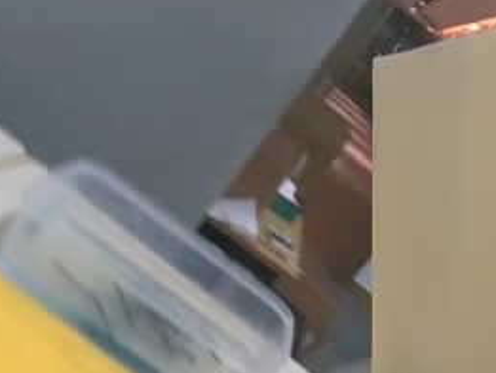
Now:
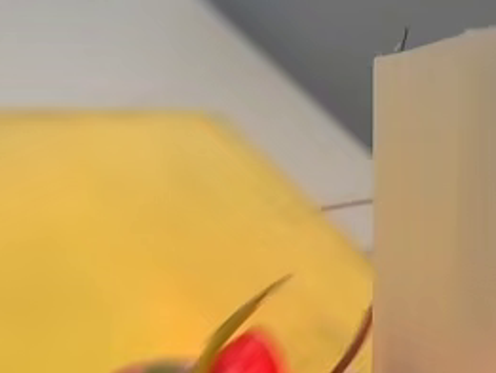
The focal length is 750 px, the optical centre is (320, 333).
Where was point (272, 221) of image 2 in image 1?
out of view
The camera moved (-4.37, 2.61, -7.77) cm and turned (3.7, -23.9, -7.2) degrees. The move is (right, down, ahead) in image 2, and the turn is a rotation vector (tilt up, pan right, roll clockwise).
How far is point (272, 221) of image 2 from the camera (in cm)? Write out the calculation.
In image 1: out of view, so can't triangulate
Estimated depth: about 53.1 cm
